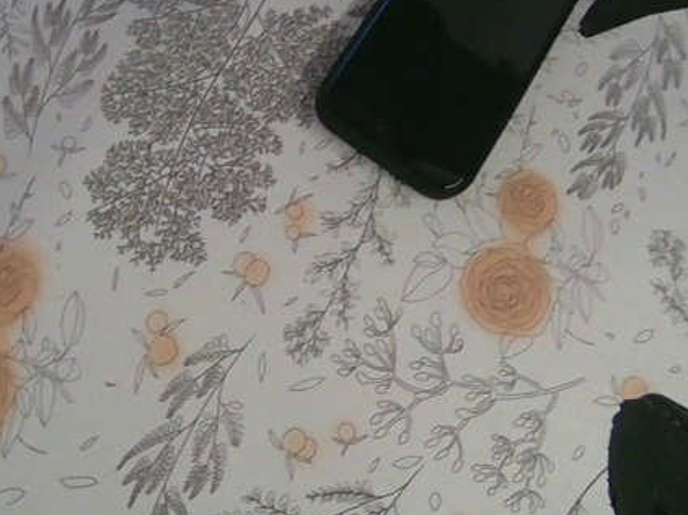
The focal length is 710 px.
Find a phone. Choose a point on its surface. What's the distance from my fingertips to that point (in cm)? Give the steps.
Where the fingertips would meet: at (275, 437), depth ≈ 9.5 cm
Phone: at (434, 70), depth ≈ 30.7 cm
Ahead = object depth − fingertip depth = 30.7 − 9.5 = 21.2 cm
Right of the fingertips ≈ 7.3 cm
Down from the fingertips ≈ -8.3 cm
Total distance = √(ahead² + right² + down²) = √(21.2² + 7.3² + (-8.3)²) = 23.9 cm
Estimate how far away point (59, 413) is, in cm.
26.2
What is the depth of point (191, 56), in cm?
31.0
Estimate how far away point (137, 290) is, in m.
0.278
